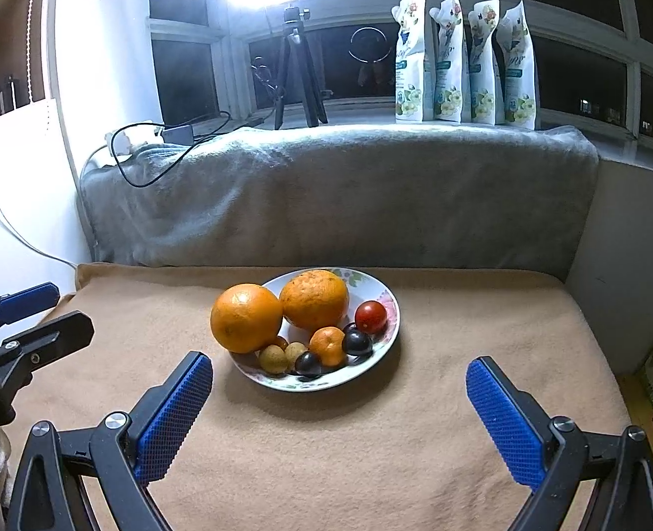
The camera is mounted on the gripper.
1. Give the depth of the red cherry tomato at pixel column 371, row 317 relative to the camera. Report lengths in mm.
It's 280 millimetres away.
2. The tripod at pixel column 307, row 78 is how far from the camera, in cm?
About 38.4 centimetres from the camera.
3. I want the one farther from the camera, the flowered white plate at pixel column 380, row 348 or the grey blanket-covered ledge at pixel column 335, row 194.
It would be the grey blanket-covered ledge.
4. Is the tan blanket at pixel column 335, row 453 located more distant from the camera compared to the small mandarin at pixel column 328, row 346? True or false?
False.
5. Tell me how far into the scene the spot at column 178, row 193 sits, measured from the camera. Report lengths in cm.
Depth: 38.9 centimetres.
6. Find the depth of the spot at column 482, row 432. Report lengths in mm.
Maybe 197 millimetres.
